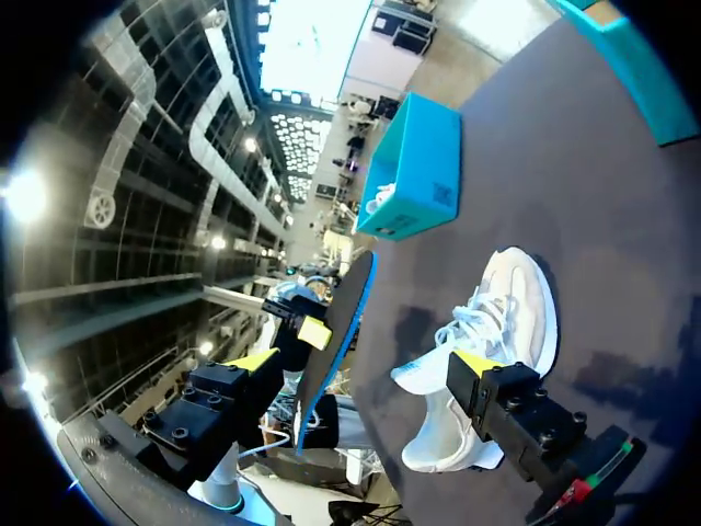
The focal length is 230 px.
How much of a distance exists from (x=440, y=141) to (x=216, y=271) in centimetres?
721.8

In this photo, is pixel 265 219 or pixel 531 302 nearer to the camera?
pixel 531 302

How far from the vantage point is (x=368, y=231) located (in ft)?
2.350

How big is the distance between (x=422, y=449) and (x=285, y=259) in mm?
7257

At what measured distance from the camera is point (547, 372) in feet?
0.566

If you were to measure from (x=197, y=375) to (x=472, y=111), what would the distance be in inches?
24.22

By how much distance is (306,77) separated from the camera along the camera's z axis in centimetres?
121.4

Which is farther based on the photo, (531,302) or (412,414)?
(412,414)

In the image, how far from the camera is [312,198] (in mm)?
6587

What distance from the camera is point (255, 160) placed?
20.483ft

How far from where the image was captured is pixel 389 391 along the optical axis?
0.564 m

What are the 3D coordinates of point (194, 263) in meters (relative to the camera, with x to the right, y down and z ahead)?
(-4.516, -0.154, 4.863)

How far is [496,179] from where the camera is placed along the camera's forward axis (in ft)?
1.067

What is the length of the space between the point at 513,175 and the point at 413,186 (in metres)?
0.188

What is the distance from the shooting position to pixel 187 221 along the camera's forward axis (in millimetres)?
4246

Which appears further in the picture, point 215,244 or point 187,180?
point 215,244

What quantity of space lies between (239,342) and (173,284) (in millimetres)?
3590

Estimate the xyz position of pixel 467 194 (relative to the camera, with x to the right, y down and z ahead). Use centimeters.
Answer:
(20.0, -14.8, 40.9)

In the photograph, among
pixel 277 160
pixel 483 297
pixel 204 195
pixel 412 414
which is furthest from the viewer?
pixel 277 160

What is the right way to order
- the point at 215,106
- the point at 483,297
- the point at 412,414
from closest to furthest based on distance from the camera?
1. the point at 483,297
2. the point at 412,414
3. the point at 215,106

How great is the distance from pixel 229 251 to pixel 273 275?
1.646 m

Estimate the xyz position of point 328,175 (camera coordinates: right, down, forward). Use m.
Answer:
(-1.127, -2.787, 6.426)

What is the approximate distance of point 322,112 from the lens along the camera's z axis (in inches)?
215.51
